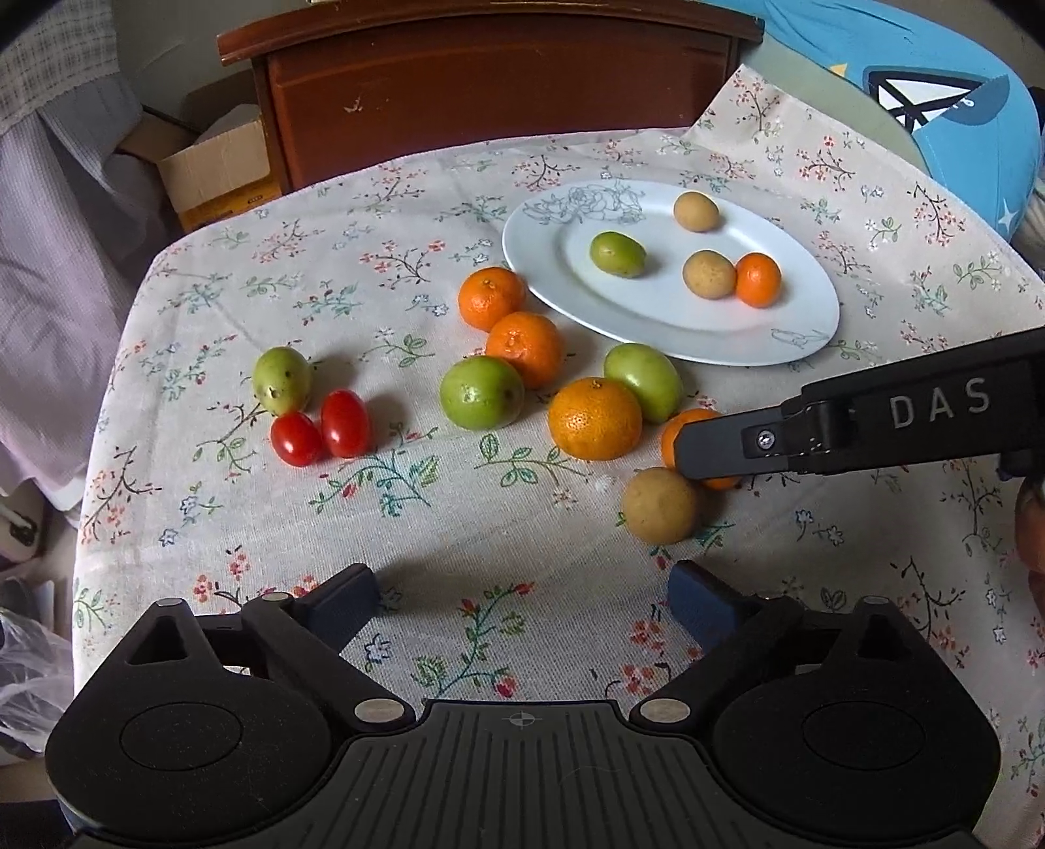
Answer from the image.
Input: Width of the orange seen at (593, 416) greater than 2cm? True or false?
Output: True
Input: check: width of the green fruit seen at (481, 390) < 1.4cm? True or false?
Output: False
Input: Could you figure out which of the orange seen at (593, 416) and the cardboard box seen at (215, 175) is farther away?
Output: The cardboard box
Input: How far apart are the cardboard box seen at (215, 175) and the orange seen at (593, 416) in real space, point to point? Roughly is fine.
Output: ~49cm
